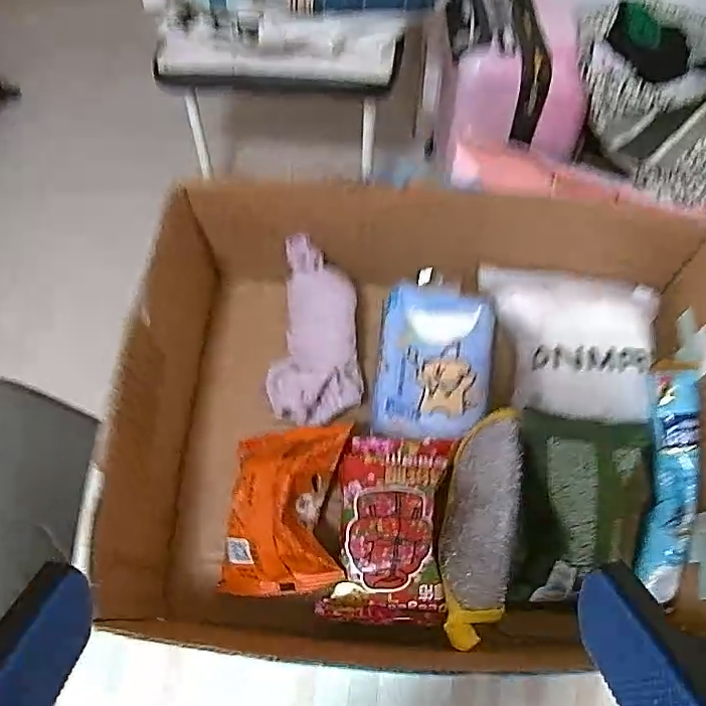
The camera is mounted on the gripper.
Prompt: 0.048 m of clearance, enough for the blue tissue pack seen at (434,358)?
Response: No.

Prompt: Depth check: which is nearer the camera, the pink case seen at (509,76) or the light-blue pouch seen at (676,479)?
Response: The light-blue pouch.

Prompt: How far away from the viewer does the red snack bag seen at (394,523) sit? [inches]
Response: About 13.5 in.

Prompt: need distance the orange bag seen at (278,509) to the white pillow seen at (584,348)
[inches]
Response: About 8.0 in.

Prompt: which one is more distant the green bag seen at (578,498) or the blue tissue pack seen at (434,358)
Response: The blue tissue pack.

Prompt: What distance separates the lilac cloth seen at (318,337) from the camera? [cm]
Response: About 38.4 cm.

